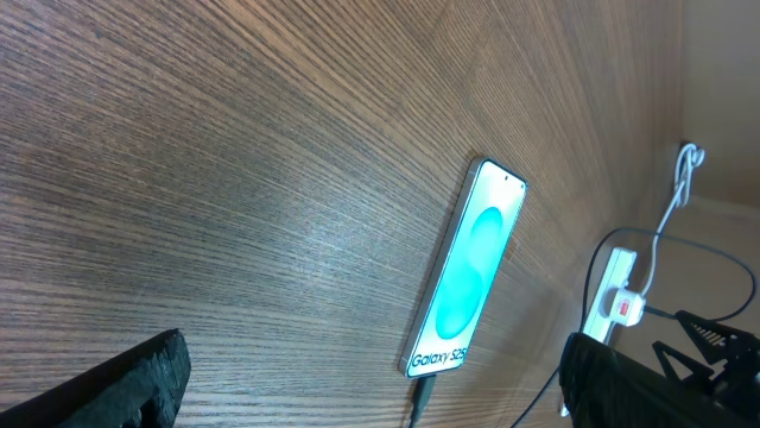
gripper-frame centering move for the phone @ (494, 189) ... 2.9 inches to the right, then 0.9 inches down
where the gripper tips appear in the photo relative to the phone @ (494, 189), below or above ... below
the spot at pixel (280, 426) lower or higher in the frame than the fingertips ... lower
